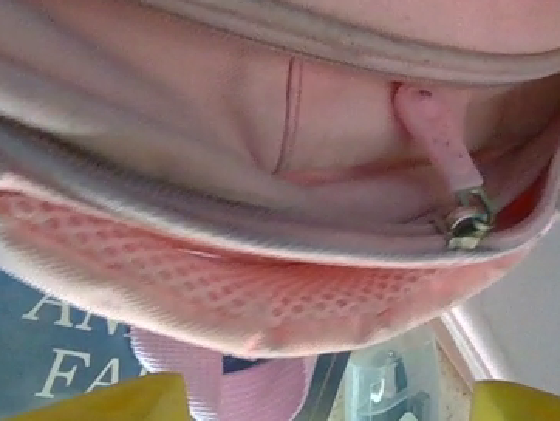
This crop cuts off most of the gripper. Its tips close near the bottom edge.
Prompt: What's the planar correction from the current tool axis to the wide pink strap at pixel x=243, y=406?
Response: 2.1 cm to the left, 4.3 cm down

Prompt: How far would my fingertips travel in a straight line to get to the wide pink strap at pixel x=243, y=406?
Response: 6.3 cm

